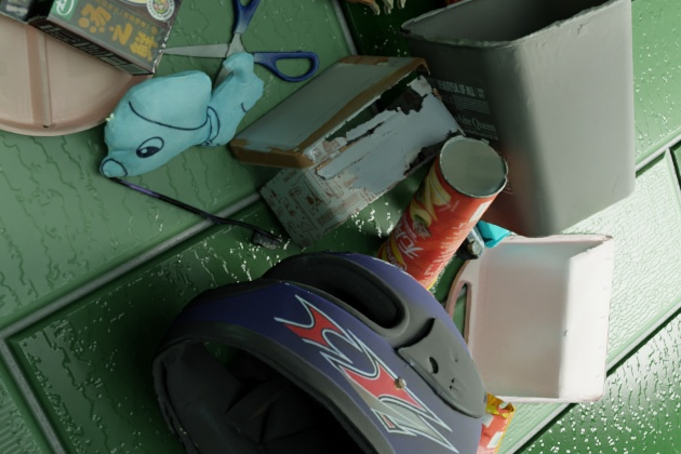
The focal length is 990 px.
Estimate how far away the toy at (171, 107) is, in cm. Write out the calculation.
Opposite edges: (104, 141), (263, 84)
Physical span parallel to the image plane ≈ 15.2 cm
Span in the image = √((263 − 104)² + (141 − 84)²) = 169 px
Depth = focal length × physical span / span in the image = 990 × 15.2 / 169 = 89.0 cm
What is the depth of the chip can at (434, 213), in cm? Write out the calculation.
Opposite edges: (488, 143), (405, 272)
Physical span parallel to the image plane ≈ 15.5 cm
Span in the image = √((488 − 405)² + (272 − 143)²) = 153 px
Depth = focal length × physical span / span in the image = 990 × 15.5 / 153 = 100.3 cm
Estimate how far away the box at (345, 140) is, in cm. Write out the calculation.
Opposite edges: (261, 195), (427, 78)
Physical span parallel to the image plane ≈ 19.9 cm
Span in the image = √((427 − 261)² + (195 − 78)²) = 203 px
Depth = focal length × physical span / span in the image = 990 × 19.9 / 203 = 97.0 cm
